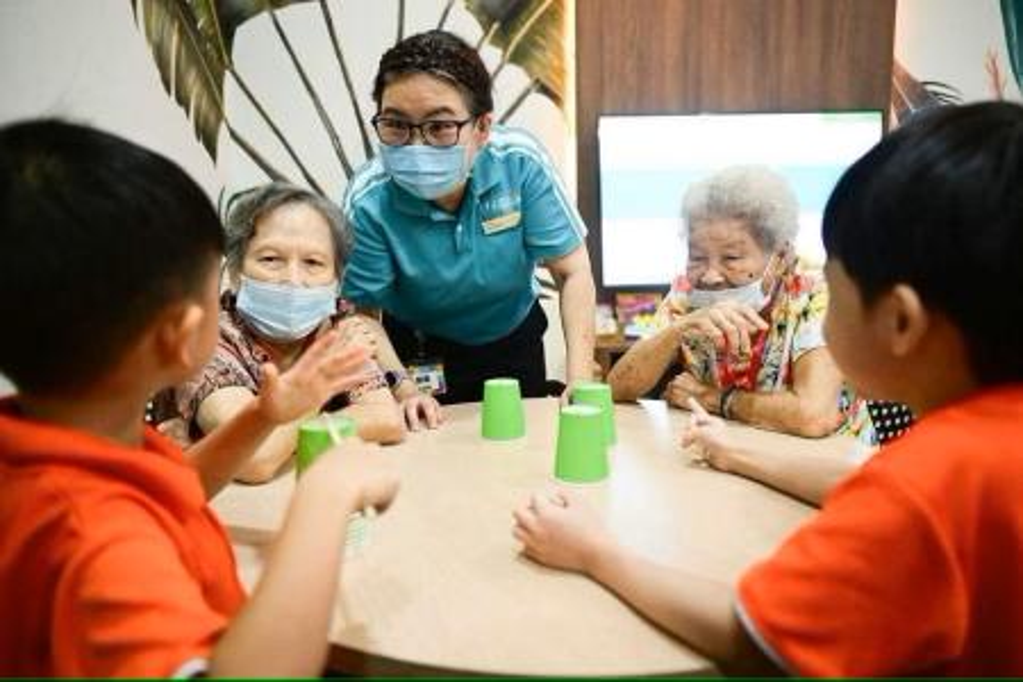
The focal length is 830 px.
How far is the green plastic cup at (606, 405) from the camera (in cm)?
157.3
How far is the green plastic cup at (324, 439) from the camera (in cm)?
115.5
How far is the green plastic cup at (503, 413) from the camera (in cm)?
160.7
